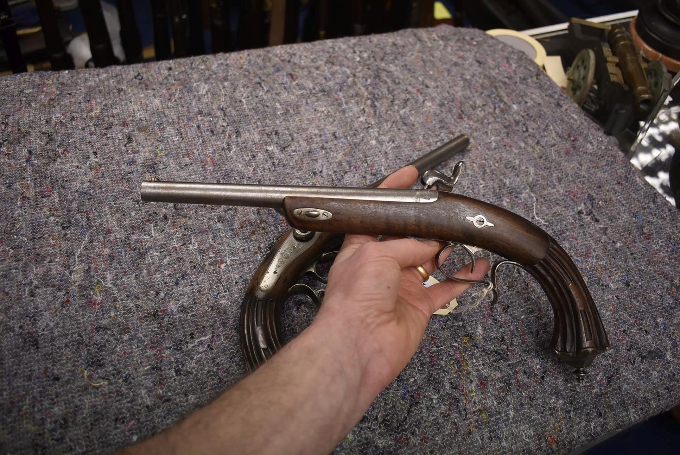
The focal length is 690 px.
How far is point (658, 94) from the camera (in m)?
0.685
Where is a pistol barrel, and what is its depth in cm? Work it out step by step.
Location: (268, 193)
Opposite edges: (139, 191), (437, 195)
Span in the image = sqrt((437 - 139)**2 + (195 - 191)**2) = 298 px
True span ~ 21.7 cm
Depth = focal length * true span / span in the image = 690 * 21.7 / 298 = 50.2 cm
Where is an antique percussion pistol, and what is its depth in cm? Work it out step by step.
Location: (395, 219)
Opposite edges: (143, 198), (582, 280)
Span in the image = sqrt((582 - 143)**2 + (280 - 198)**2) = 447 px
True span ~ 33.1 cm
Depth = focal length * true span / span in the image = 690 * 33.1 / 447 = 51.1 cm
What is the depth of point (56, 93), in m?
0.657
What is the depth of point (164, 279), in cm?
56.2
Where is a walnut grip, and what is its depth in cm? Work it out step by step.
Location: (482, 234)
Opposite edges: (289, 196), (596, 308)
Span in the image = sqrt((596 - 289)**2 + (308 - 196)**2) = 327 px
True span ~ 24.2 cm
Depth = focal length * true span / span in the image = 690 * 24.2 / 327 = 51.1 cm
